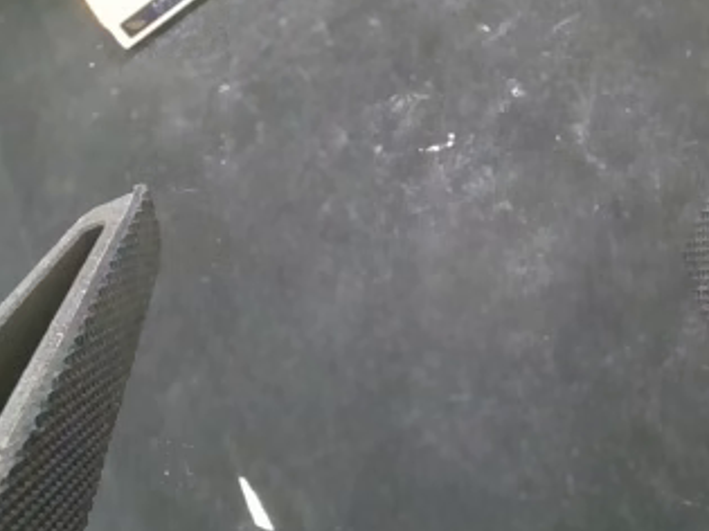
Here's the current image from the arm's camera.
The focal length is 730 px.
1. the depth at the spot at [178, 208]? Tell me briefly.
Estimated at 12.3 in.
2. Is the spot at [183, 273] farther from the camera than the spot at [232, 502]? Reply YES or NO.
YES.
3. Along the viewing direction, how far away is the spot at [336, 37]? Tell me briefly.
I'd say 12.9 in.
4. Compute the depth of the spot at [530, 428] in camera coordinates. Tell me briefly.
Somewhere near 9.3 in.
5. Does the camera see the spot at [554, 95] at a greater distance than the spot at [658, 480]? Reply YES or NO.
YES.
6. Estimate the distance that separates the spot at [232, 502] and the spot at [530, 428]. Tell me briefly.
~4.1 in
